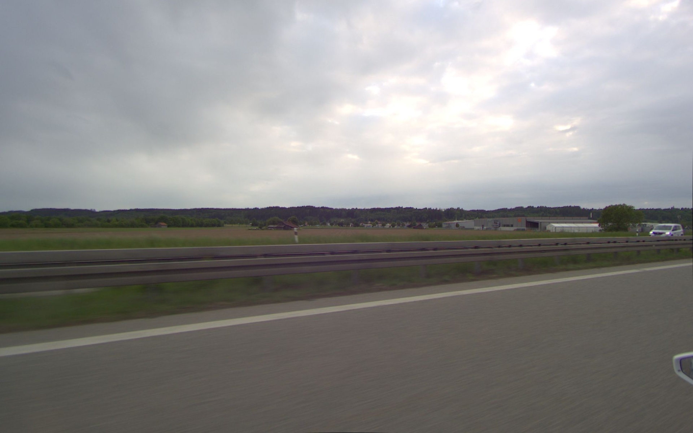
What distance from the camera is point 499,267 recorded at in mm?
10743

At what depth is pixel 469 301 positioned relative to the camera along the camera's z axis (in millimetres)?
6417

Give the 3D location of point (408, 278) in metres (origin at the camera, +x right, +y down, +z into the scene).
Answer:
(1.40, 1.35, 8.39)

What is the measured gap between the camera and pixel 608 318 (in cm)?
548

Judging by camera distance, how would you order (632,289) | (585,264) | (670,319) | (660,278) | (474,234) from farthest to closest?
(474,234) → (585,264) → (660,278) → (632,289) → (670,319)

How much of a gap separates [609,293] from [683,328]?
248cm

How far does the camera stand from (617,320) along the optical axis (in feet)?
17.9

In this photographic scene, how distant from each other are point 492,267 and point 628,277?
3.35m

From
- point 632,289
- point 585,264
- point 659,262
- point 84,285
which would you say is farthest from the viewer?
point 659,262

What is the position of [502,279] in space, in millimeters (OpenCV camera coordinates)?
(3796, 1446, 8798)

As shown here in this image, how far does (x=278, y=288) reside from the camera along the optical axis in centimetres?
710

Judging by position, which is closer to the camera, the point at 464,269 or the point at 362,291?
the point at 362,291

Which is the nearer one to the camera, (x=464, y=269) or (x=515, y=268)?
(x=464, y=269)

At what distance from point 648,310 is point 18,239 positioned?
80.7 ft

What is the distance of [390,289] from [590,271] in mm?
7197

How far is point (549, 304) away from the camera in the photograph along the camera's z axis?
20.6 feet

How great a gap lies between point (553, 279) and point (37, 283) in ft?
34.0

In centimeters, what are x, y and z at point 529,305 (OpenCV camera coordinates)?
(314, 145, 619)

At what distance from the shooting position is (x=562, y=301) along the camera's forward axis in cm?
657

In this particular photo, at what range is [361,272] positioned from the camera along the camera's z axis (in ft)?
27.3

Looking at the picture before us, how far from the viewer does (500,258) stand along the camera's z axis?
993cm

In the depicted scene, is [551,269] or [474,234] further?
[474,234]

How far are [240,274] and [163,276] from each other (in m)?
1.20
